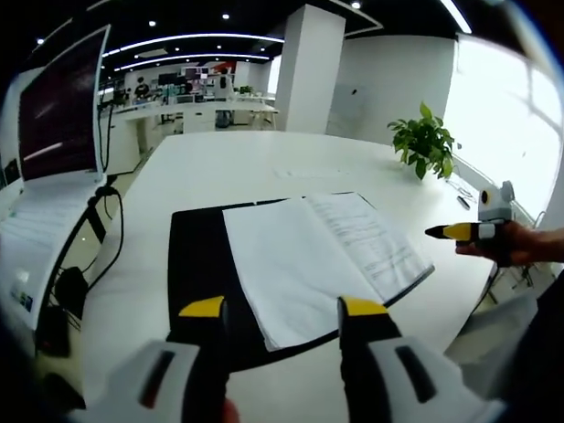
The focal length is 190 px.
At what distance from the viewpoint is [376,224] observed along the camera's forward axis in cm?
41.2

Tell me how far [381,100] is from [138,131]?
3.871 meters

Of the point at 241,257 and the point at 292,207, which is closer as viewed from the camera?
the point at 241,257

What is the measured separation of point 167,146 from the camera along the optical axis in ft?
2.347

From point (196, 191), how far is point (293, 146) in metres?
0.535

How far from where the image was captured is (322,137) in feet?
3.604

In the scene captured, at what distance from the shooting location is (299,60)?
2115 mm

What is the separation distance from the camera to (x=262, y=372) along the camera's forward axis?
163 mm

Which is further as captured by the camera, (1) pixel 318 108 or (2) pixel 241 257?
(1) pixel 318 108

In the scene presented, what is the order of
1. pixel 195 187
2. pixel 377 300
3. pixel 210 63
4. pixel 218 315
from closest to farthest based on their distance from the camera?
1. pixel 218 315
2. pixel 377 300
3. pixel 195 187
4. pixel 210 63

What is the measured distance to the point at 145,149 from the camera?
8.258 ft

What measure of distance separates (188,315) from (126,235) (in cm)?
33.7

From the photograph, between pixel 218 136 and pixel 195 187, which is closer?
pixel 195 187

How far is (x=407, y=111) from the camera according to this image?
6.591ft

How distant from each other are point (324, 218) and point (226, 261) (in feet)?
0.718

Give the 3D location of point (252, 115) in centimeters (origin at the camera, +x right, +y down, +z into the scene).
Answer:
(-77.5, -253.6, 461.5)

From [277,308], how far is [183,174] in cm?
46.8

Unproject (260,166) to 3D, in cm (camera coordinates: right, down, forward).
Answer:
(-7.1, -14.4, 60.7)

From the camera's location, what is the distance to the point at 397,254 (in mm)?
330

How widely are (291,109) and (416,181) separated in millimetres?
2328

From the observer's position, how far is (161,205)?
384mm

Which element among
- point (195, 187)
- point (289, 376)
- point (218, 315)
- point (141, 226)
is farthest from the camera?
point (195, 187)

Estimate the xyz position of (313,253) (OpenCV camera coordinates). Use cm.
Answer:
(5.3, 7.2, 32.2)
